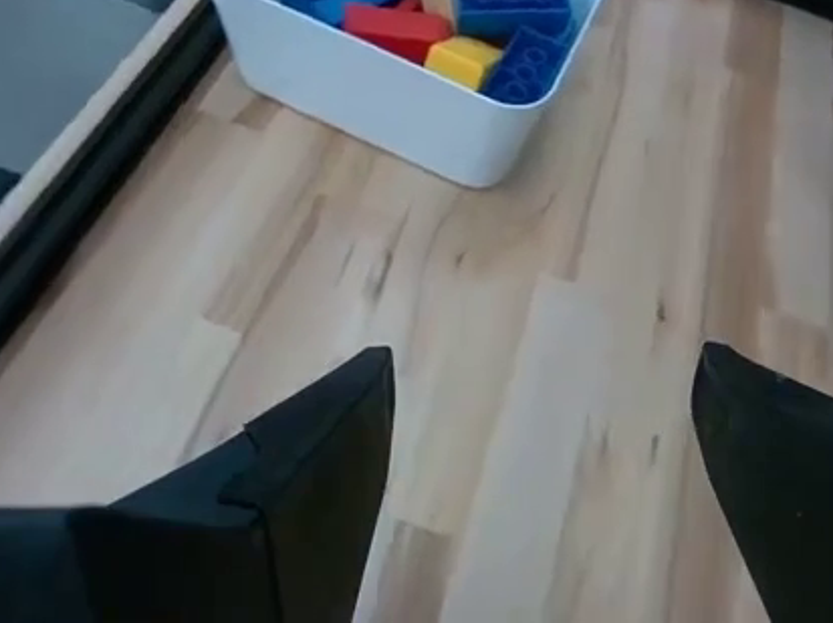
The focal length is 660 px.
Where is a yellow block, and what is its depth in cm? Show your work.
Position in the image: (462, 57)
Edges: (435, 46), (488, 70)
Size in pixels = sqrt((488 - 435)^2 + (70 - 46)^2) = 58 px
Physical size ≈ 3.0 cm
Distance from the camera = focal length * physical size / size in pixels = 660 * 3.0 / 58 = 34.1 cm
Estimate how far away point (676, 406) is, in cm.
34.5
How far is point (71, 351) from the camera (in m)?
0.301
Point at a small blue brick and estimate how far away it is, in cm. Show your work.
Position in the image: (521, 79)
Edges: (503, 58), (551, 84)
Size in pixels = sqrt((551 - 503)^2 + (84 - 58)^2) = 55 px
Physical size ≈ 3.1 cm
Distance from the camera = focal length * physical size / size in pixels = 660 * 3.1 / 55 = 37.2 cm
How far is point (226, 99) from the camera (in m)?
0.385
